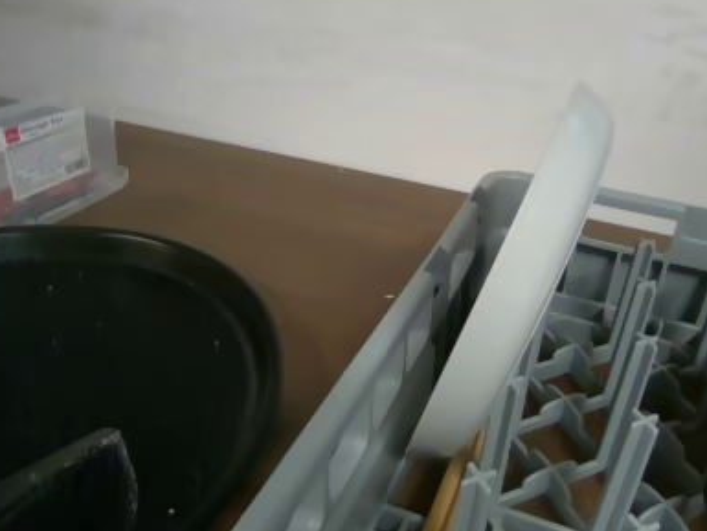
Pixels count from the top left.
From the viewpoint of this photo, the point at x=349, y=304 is 45.2 cm away.
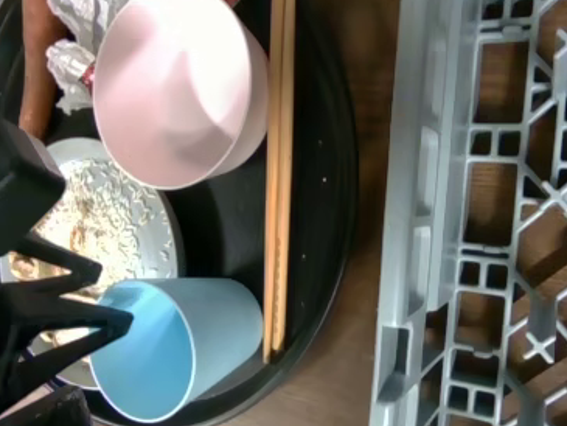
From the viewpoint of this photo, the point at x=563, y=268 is 23.9 cm away.
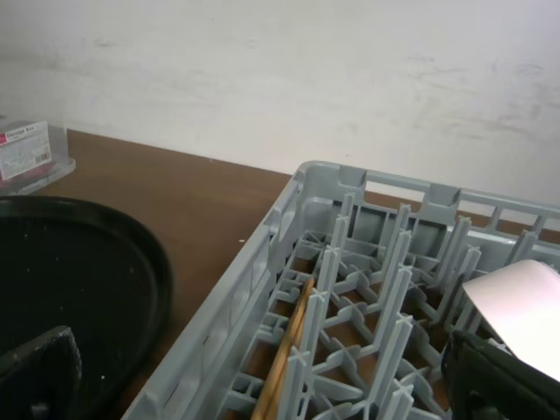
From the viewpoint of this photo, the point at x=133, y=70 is 65.3 cm away.
